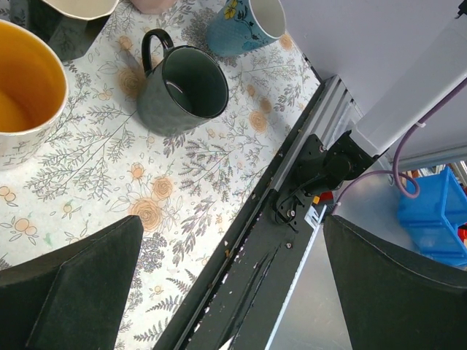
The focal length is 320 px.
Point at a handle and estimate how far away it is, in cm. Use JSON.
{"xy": [159, 33], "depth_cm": 35.5}
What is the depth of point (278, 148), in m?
0.564
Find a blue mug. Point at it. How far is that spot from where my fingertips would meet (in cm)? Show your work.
Where the fingertips would meet: pixel (234, 217), depth: about 14.9 cm
Blue mug: pixel (247, 25), depth: about 41.7 cm
Ahead = object depth - fingertip depth = 41.7 - 14.9 = 26.8 cm
Right of the fingertips: about 1.3 cm
Down from the fingertips: about -22.3 cm
Distance = sqrt(ahead^2 + right^2 + down^2) = sqrt(26.8^2 + 1.3^2 + (-22.3)^2) = 34.9 cm
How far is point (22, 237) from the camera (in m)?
0.302
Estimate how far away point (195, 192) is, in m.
0.438
